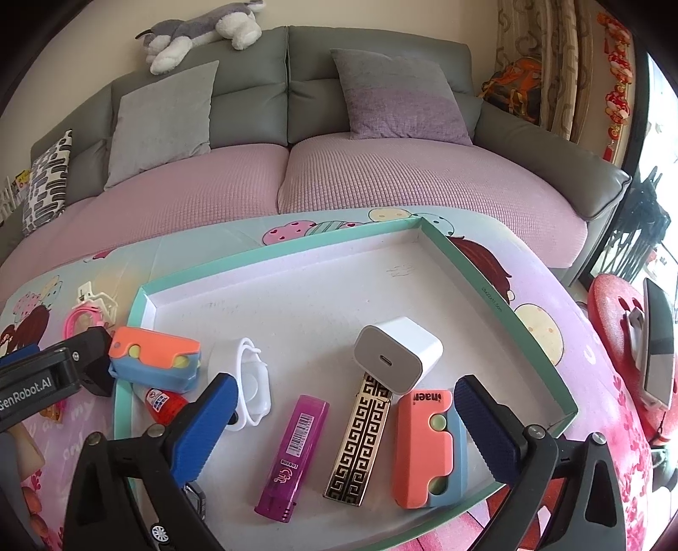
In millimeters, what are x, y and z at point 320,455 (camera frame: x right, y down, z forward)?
(-13, 91, 133)

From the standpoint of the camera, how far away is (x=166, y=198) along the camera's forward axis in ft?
1.29

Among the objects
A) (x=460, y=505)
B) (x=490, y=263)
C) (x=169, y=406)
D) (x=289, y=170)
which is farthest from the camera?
(x=289, y=170)

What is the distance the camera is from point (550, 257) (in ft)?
1.61

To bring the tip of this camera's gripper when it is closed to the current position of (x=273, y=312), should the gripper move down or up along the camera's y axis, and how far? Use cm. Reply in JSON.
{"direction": "up", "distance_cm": 2.6}

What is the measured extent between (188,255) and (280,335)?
17.0cm

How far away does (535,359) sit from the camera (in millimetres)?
148

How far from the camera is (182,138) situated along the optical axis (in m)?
0.55

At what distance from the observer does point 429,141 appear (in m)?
0.63

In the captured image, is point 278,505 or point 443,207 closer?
point 278,505

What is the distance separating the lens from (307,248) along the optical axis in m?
0.23

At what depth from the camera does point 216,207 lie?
37.2 centimetres

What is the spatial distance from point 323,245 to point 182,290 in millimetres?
140

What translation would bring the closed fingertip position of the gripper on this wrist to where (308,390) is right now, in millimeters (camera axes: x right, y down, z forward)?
(-24, 23, 32)

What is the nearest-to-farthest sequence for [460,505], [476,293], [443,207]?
[460,505] < [476,293] < [443,207]

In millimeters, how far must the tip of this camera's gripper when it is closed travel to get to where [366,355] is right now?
21

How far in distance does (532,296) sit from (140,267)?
444 mm

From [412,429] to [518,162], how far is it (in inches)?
35.20

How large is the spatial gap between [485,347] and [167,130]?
89.6 cm

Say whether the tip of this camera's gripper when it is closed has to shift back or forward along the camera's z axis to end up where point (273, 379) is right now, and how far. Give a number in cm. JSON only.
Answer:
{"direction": "forward", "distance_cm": 3.7}

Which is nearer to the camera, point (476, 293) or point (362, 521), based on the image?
point (362, 521)

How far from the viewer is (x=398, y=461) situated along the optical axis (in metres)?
0.12

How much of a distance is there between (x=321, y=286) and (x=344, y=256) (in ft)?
0.14

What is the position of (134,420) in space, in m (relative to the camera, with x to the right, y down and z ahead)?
(-0.149, 0.086, 0.126)

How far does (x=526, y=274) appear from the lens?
233mm

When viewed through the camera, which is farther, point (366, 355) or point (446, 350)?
point (446, 350)

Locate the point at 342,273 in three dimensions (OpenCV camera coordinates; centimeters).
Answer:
(-0.1, -2.4, 23.4)
